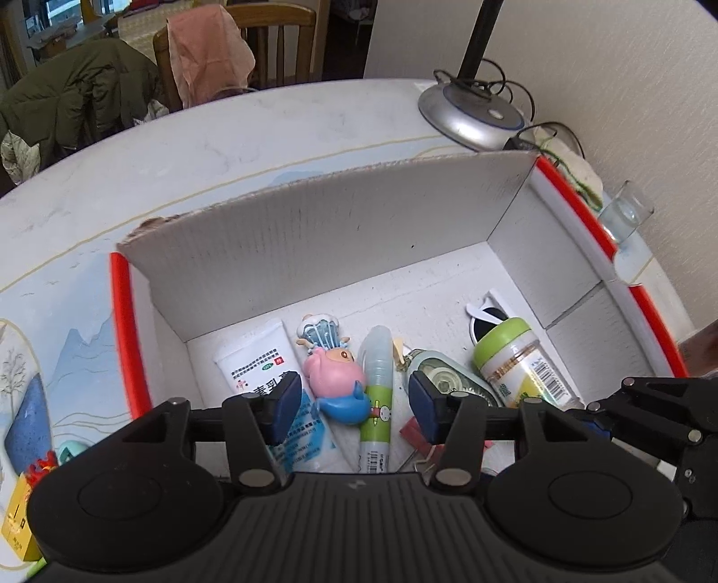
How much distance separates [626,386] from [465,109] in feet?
1.281

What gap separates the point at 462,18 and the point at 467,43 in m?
0.067

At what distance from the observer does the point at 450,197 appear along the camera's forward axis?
0.721ft

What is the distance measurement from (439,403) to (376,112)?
40.8 cm

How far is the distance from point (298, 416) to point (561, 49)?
693 millimetres

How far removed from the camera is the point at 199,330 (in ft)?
0.701

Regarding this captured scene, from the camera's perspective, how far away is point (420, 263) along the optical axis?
0.279m

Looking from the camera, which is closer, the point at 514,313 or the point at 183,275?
the point at 183,275

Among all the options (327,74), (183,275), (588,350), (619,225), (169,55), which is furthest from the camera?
(327,74)

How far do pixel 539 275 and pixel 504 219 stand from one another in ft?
0.193

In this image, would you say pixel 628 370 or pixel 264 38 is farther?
pixel 264 38

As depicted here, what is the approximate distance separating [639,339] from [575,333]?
0.206 feet

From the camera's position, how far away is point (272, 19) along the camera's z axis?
675 mm

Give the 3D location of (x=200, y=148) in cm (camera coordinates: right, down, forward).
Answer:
(-17.4, -17.0, 32.3)

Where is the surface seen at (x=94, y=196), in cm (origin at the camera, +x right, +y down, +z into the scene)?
(-28.5, -11.2, 27.3)

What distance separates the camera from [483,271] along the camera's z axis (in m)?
0.286

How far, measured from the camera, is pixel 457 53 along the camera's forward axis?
60.4 centimetres

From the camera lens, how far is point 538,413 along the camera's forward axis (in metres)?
0.081

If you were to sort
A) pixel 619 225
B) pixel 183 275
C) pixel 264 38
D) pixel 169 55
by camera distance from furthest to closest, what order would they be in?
pixel 264 38 → pixel 169 55 → pixel 619 225 → pixel 183 275

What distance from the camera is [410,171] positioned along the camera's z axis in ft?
0.599

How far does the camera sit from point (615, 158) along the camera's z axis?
0.418m

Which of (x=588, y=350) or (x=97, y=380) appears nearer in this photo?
(x=97, y=380)

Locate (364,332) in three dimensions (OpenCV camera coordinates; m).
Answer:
(0.006, 0.024, 0.242)
